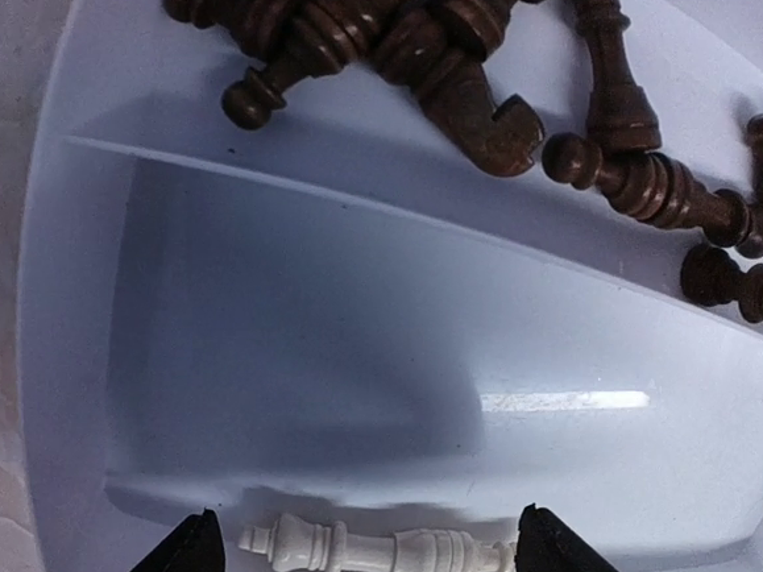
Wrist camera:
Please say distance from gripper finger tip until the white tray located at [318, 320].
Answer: 2.0 in.
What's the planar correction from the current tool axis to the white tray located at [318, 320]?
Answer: Left: 0.4 in; up: 1.5 in.
